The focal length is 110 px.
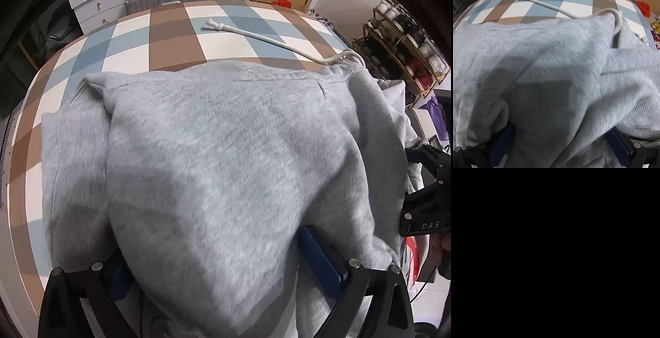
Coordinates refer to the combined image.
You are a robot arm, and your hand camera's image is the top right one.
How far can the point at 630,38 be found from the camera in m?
0.113

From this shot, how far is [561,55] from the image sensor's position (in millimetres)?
94

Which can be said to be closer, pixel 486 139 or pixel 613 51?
pixel 486 139

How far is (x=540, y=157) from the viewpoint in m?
0.078

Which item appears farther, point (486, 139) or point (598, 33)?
point (598, 33)

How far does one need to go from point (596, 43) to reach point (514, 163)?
0.486 ft

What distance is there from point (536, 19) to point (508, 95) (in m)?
0.142

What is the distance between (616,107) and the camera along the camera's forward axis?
0.078m

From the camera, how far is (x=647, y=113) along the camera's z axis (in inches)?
3.01

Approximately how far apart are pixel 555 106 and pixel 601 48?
0.071m

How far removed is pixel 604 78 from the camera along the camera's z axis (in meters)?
0.094

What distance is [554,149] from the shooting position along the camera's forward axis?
77 millimetres

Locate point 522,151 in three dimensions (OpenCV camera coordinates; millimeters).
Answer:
(-35, 66, 85)

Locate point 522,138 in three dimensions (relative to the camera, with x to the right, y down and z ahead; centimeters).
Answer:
(-3.3, 5.2, 8.9)

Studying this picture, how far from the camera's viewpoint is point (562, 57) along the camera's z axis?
93 mm

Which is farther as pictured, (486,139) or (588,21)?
(588,21)
